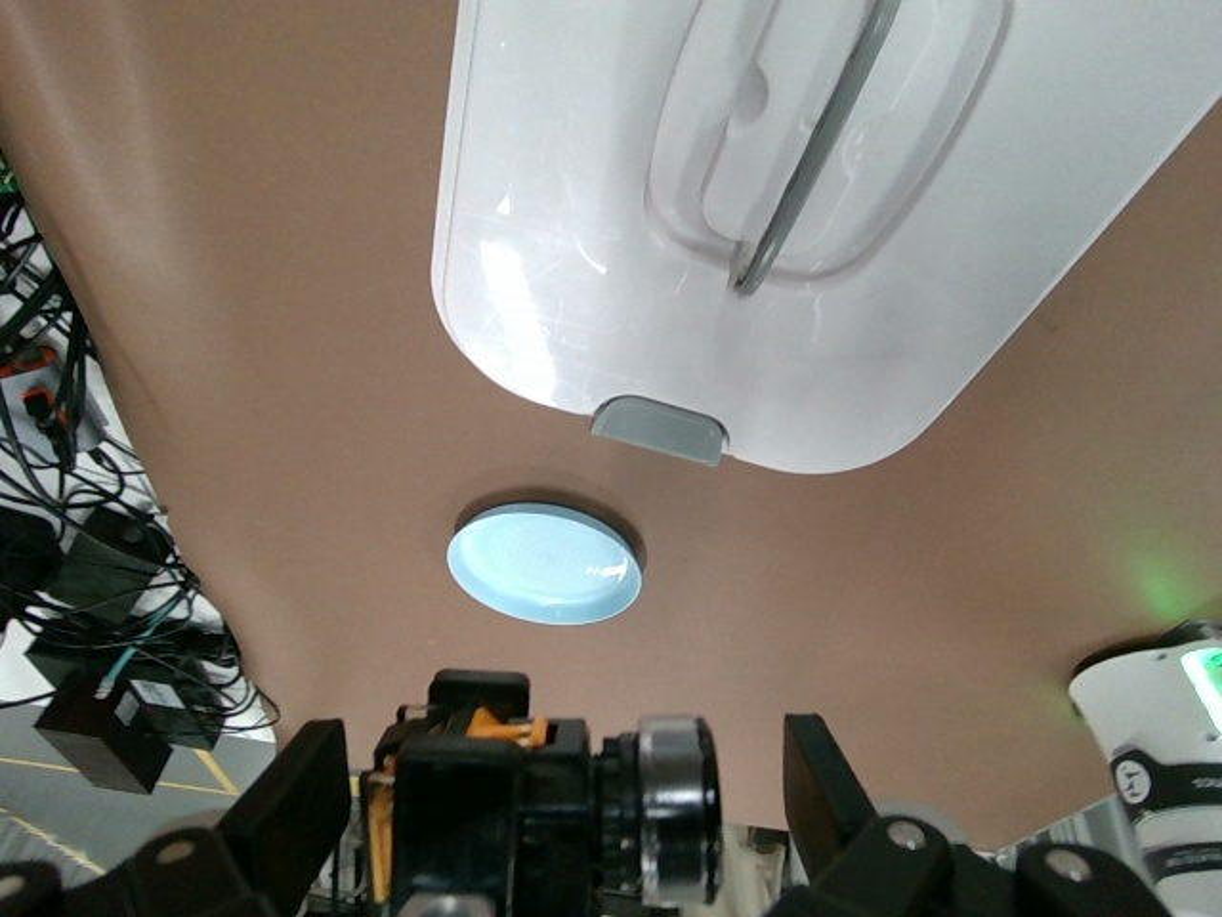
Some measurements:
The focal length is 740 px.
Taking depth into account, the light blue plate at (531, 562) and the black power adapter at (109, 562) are 463 millimetres apart.
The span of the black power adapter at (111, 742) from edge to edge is 121 millimetres.
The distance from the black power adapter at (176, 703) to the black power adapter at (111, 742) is 82 millimetres.
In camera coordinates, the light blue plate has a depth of 711 millimetres.
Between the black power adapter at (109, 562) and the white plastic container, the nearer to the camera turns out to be the white plastic container.
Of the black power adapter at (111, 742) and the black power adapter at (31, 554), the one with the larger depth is the black power adapter at (111, 742).
